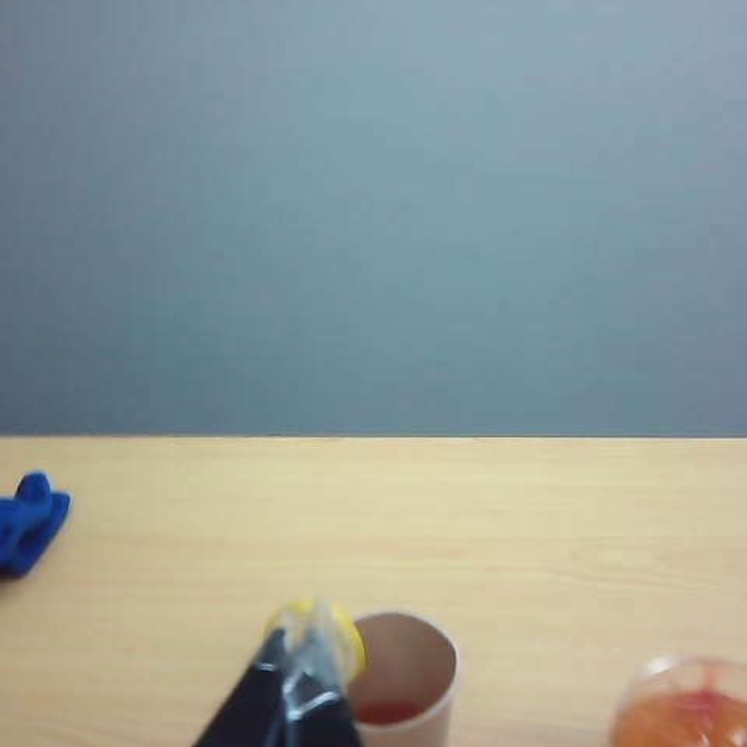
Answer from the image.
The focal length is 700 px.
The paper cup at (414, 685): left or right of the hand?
Right
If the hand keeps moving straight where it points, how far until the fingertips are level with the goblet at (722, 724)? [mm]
69 millimetres
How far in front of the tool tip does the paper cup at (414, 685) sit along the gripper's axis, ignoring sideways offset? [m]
0.195 metres
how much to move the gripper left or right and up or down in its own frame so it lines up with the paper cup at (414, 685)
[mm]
36 millimetres to the right, then 260 millimetres down
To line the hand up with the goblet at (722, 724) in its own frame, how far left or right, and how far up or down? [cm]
11.5 centimetres to the right, then 11.2 centimetres down
